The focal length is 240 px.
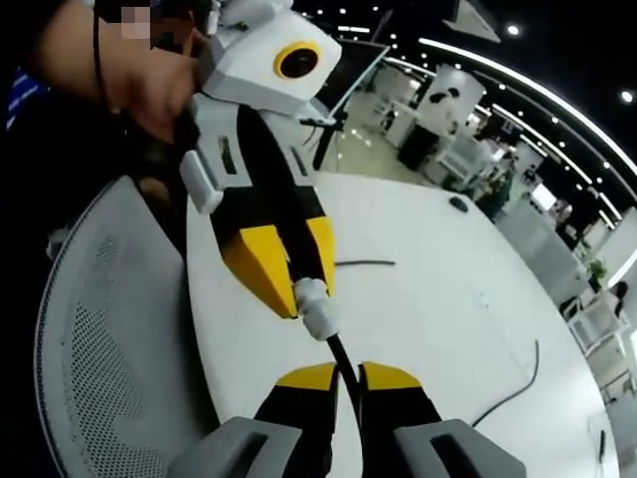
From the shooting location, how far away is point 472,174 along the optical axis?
2.505 metres

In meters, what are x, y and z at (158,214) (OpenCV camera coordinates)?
(-0.450, -0.069, 0.570)

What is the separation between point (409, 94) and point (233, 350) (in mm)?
5801

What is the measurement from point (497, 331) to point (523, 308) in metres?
0.239

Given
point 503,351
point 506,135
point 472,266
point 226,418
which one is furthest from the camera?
point 506,135

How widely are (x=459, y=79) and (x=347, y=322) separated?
5.842 m

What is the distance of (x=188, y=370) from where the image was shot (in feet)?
0.747

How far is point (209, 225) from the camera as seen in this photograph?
0.398 metres

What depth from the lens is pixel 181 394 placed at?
0.651ft

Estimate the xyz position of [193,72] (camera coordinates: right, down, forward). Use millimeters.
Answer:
(-83, -106, 113)

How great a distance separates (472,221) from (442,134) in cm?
268.5

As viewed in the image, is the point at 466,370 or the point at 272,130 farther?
the point at 466,370

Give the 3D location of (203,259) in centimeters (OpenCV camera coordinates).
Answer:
(-17.8, 3.1, 34.4)

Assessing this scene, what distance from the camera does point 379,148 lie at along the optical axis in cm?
363.1

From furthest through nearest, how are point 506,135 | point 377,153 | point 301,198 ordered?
point 377,153 → point 506,135 → point 301,198

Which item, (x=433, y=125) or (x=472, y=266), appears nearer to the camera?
(x=472, y=266)

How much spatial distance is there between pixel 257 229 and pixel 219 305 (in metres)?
0.236

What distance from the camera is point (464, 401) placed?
0.923 feet

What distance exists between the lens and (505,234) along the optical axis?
0.906 m

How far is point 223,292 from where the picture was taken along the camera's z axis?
0.318m

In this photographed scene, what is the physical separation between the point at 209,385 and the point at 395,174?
10.557ft

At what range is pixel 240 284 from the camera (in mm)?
336

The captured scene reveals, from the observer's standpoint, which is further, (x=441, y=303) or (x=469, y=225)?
(x=469, y=225)
